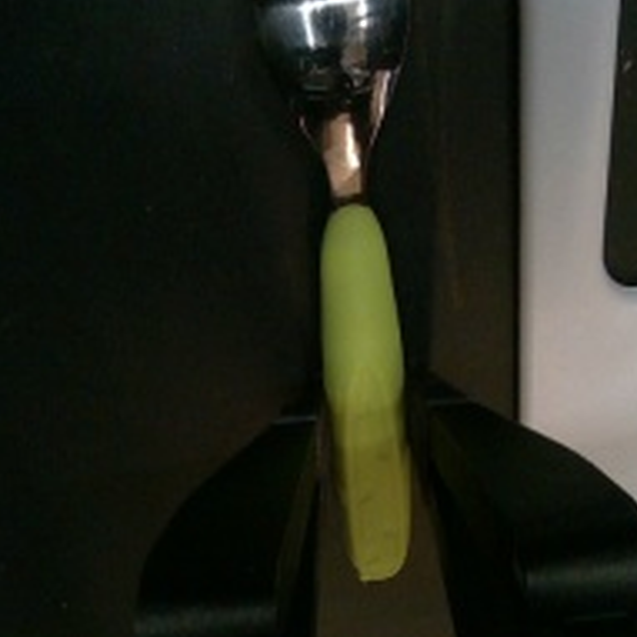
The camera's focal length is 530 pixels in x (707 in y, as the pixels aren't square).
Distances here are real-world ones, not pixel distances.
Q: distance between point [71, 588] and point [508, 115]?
0.176 metres

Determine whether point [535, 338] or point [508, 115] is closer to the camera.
point [508, 115]

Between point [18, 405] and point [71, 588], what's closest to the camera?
point [18, 405]

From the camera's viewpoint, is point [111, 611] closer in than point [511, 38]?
no

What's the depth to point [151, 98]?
0.119 metres

